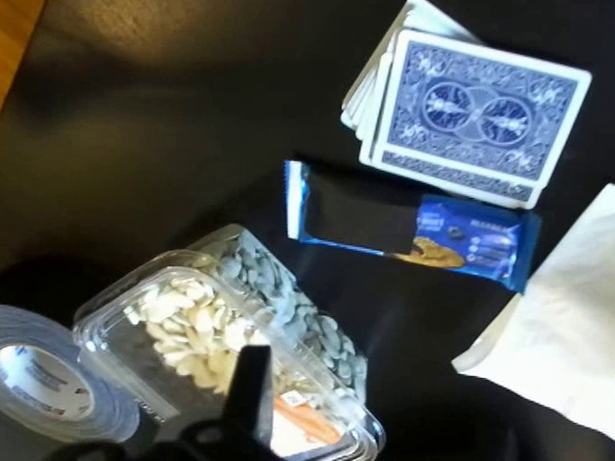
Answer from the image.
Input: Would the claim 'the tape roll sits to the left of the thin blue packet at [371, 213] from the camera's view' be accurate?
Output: Yes
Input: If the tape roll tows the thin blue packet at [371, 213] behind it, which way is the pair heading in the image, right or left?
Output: Left
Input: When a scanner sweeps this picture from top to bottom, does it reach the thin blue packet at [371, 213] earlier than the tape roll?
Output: Yes
